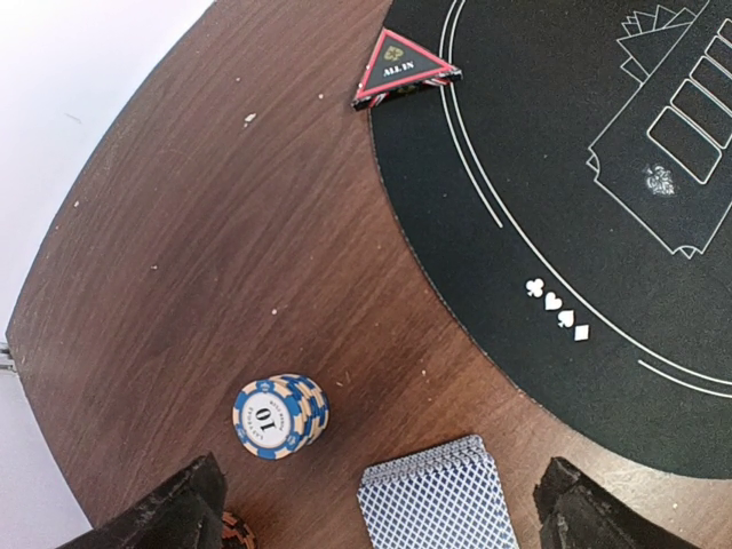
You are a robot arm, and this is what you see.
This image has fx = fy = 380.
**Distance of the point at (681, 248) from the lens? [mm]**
159 mm

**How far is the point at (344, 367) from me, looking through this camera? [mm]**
199 mm

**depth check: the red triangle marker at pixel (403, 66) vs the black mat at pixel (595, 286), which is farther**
the red triangle marker

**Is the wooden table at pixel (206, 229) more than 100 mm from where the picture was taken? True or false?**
true

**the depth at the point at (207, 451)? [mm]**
211 mm

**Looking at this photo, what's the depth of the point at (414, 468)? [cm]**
16.7 cm

